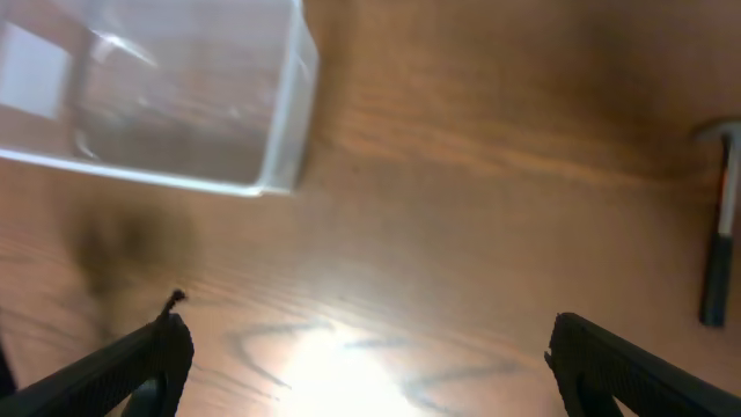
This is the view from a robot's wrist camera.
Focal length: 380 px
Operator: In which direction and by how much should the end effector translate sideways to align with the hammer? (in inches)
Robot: 12.7 inches to the right
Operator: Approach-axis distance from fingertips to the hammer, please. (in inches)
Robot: 10.6 inches
